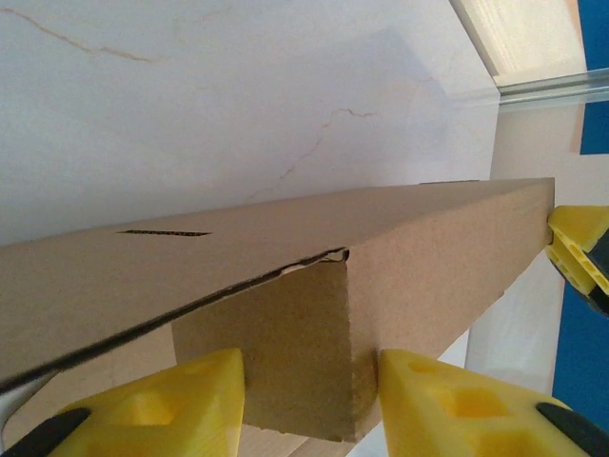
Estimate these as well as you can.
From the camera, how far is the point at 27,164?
6.4 in
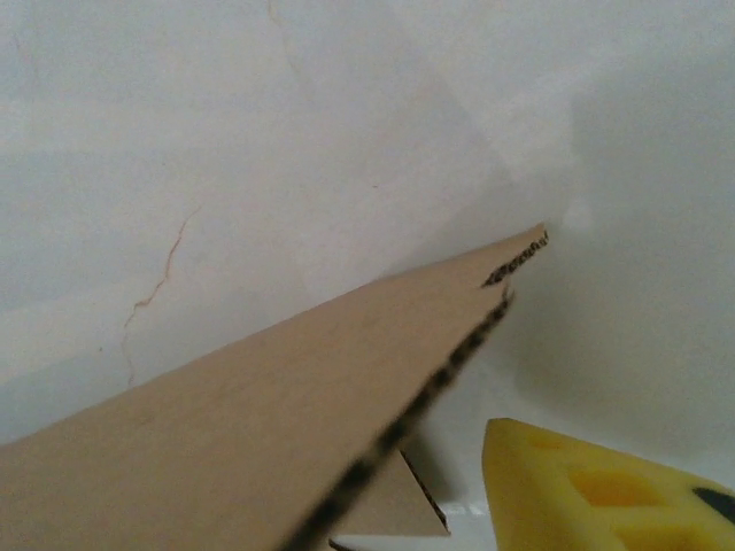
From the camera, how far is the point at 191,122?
5.1 in
